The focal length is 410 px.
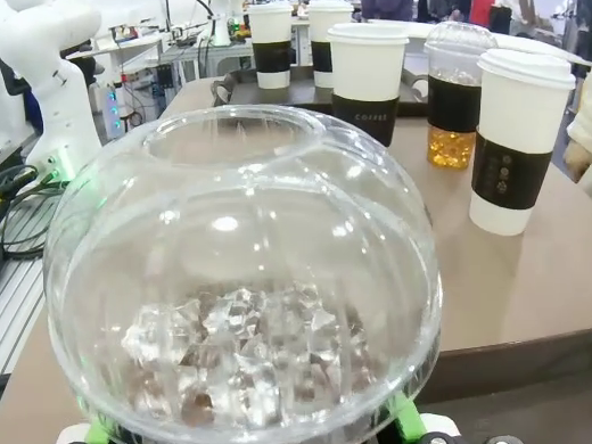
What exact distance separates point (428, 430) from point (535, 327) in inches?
8.99

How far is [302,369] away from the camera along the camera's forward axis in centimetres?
7.8

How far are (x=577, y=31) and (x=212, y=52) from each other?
3698 mm

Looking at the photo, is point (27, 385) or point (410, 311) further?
point (27, 385)

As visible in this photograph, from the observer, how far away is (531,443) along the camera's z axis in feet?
0.607

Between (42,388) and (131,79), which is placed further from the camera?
(131,79)

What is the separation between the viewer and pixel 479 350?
217mm

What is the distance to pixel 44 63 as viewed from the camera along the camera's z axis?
0.650 metres

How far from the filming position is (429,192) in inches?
17.14

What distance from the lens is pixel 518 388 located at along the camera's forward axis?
217 mm

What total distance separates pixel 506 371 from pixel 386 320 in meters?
0.184

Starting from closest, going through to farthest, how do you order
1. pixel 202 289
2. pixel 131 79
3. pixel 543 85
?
pixel 202 289
pixel 543 85
pixel 131 79

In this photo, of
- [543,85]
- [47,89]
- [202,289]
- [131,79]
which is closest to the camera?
[202,289]

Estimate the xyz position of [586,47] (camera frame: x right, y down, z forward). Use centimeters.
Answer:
(293.3, -183.2, 317.9)

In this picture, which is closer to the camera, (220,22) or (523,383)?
(523,383)

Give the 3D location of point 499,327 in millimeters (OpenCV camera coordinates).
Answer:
(147, 75, 267)

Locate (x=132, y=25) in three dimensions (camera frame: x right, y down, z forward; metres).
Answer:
(-0.966, -1.180, 2.136)

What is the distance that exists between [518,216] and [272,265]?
0.341 metres

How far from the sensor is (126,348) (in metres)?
0.079

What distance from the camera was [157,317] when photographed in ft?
0.267

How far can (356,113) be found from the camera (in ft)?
1.425

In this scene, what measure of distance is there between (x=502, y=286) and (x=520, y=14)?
521.0 centimetres
